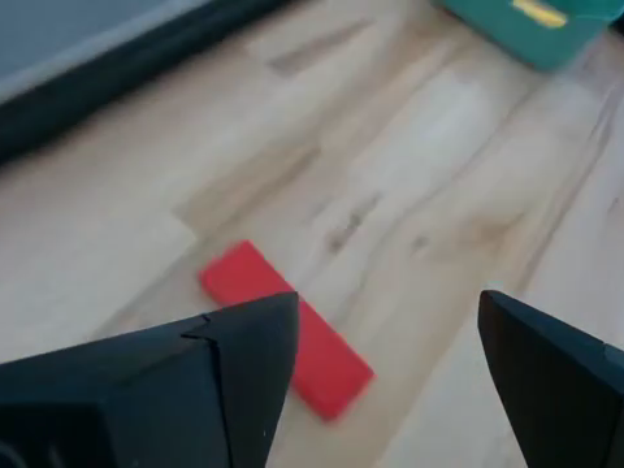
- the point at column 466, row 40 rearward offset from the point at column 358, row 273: 4 inches
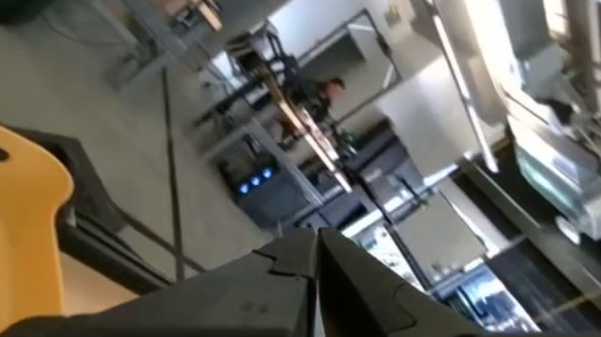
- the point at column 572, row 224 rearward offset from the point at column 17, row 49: 102 inches
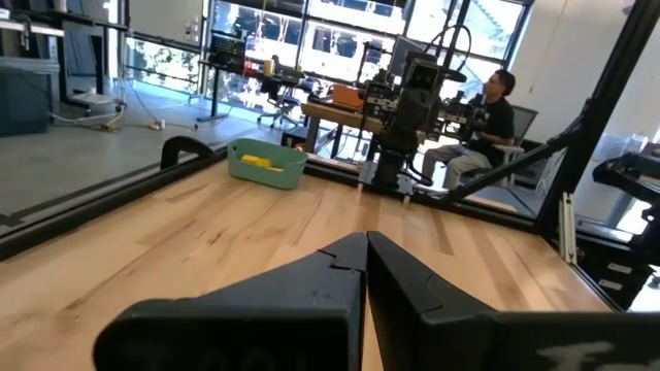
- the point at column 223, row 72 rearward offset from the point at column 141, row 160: 61 inches
